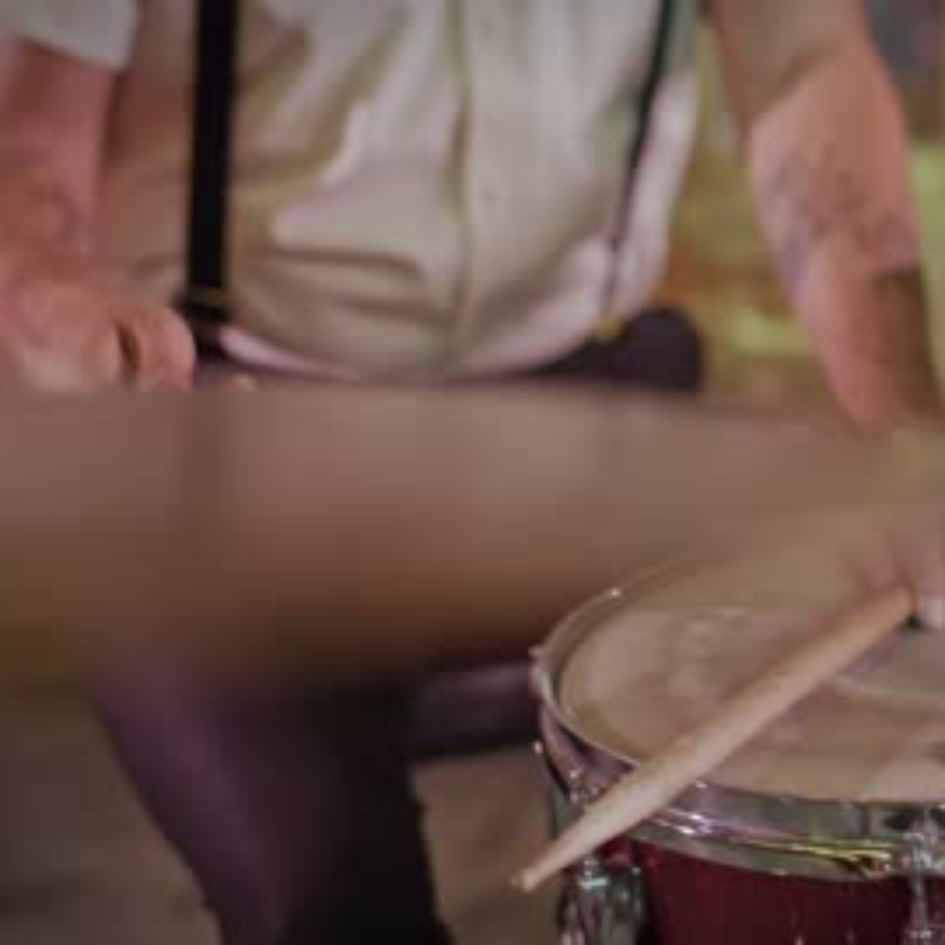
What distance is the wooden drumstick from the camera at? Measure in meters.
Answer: 1.28
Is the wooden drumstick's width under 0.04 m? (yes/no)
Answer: Yes.
